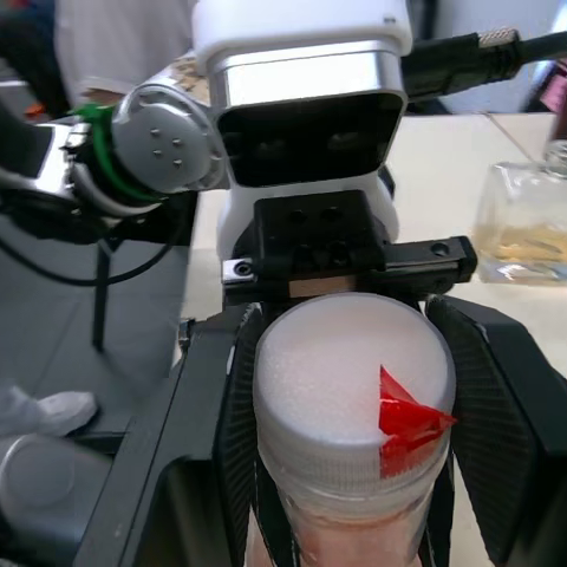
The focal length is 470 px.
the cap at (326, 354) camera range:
8 centimeters.
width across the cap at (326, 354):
3 centimeters.
